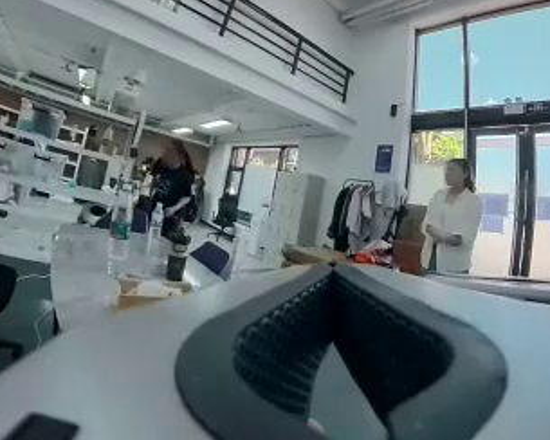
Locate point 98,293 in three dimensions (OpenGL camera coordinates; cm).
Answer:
(-59.1, -27.0, -90.4)

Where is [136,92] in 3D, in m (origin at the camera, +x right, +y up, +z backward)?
(-1.495, 1.212, -2.542)

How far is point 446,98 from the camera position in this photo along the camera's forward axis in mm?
3277

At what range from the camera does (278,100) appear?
343.4 centimetres

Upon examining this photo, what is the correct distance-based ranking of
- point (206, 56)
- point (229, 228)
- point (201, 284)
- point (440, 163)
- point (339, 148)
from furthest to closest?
point (229, 228)
point (339, 148)
point (440, 163)
point (206, 56)
point (201, 284)

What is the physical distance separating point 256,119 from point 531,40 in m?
5.108

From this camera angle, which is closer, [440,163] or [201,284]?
[201,284]

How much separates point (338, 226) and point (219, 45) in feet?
9.627

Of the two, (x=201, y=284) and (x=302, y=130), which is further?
(x=302, y=130)

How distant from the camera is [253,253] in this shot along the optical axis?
5.780 meters

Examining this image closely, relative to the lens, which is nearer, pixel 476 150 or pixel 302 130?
pixel 476 150

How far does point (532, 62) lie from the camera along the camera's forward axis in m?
2.202

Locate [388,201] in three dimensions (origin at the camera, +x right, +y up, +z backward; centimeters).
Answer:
(155.8, 20.9, -358.7)

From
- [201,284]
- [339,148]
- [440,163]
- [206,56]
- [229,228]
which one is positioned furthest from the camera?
[229,228]

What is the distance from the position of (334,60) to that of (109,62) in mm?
3602

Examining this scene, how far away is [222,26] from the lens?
287.2cm

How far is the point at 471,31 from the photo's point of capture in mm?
2809

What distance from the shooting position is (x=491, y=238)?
2.923 meters

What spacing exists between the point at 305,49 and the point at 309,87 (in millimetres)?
793

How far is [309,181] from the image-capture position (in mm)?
4728

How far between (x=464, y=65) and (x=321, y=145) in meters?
2.909

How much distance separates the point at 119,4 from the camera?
201.8cm

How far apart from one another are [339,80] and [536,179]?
355.9 centimetres
